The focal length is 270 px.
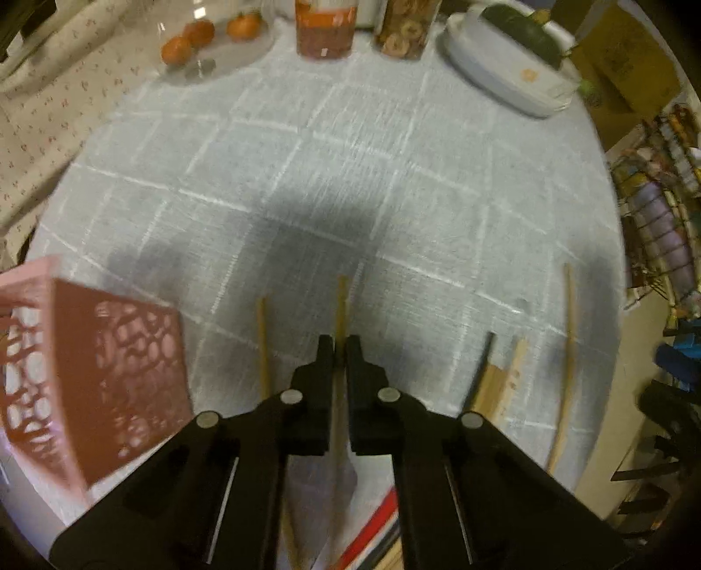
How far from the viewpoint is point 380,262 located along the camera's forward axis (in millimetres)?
166

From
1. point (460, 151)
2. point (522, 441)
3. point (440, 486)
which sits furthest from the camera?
point (460, 151)

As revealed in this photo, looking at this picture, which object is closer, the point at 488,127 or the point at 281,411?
the point at 281,411

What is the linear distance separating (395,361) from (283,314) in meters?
0.072

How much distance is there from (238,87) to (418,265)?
0.230 metres

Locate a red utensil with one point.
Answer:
(373, 526)

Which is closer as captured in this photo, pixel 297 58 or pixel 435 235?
pixel 435 235

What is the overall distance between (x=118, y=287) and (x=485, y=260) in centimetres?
26.9

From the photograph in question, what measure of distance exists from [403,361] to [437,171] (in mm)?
141

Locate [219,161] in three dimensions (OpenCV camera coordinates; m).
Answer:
(-0.090, -0.087, 0.177)

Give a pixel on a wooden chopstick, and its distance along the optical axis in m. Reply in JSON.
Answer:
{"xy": [342, 303], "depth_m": 0.157}

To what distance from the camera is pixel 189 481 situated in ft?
0.133

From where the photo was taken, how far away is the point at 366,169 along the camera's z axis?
182mm

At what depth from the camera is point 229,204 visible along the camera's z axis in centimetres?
16.9

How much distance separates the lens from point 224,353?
0.147 metres

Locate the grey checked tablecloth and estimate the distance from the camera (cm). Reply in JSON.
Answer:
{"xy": [351, 176], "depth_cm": 17.9}

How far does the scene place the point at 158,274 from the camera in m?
0.154

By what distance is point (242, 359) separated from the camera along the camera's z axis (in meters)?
0.147

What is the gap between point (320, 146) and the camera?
0.184 meters

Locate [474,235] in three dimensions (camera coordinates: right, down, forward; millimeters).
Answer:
(98, -30, 176)

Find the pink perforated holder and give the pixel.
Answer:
(83,373)
